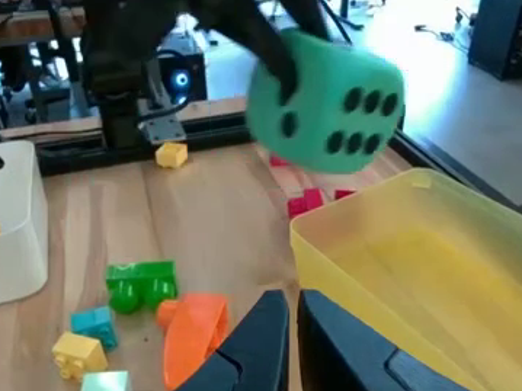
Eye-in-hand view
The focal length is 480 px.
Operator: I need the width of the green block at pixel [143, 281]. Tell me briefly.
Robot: My estimate is 1.4 inches.
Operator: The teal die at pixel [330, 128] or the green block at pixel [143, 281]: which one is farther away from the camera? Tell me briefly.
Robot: Looks like the green block.
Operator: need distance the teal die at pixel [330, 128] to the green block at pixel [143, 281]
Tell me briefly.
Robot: 9.0 inches
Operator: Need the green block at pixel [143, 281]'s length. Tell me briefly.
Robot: Looks like 2.3 inches.
